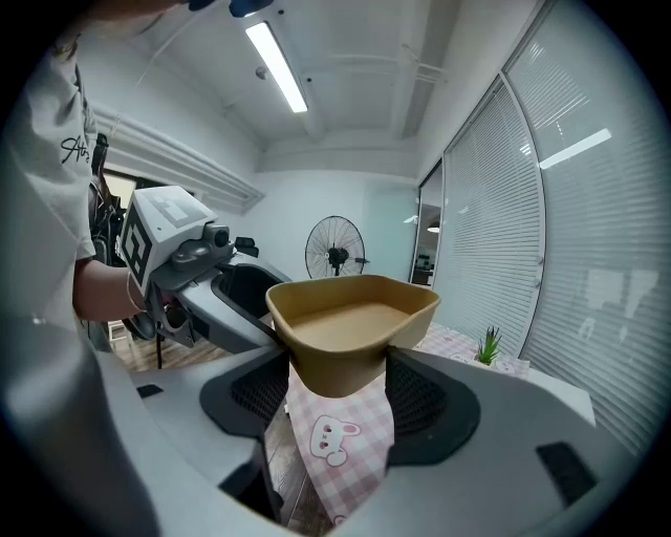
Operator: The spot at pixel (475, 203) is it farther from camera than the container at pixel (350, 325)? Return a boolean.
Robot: True
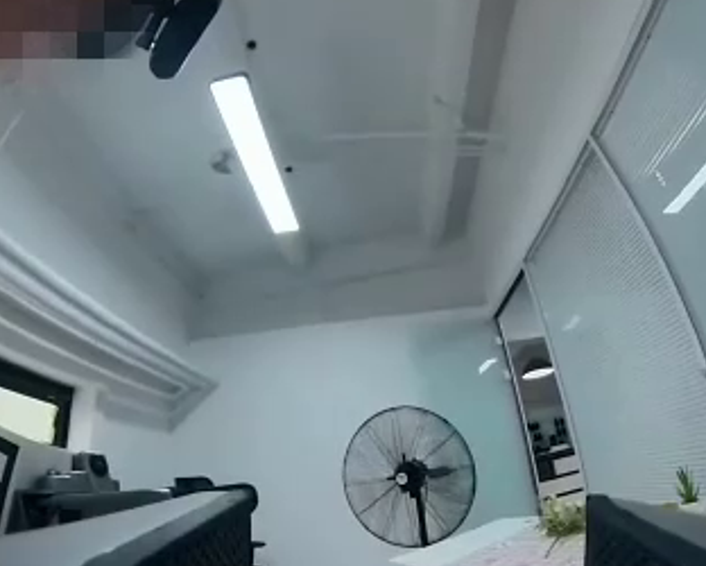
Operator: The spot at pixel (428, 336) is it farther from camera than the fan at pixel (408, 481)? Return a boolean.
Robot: True
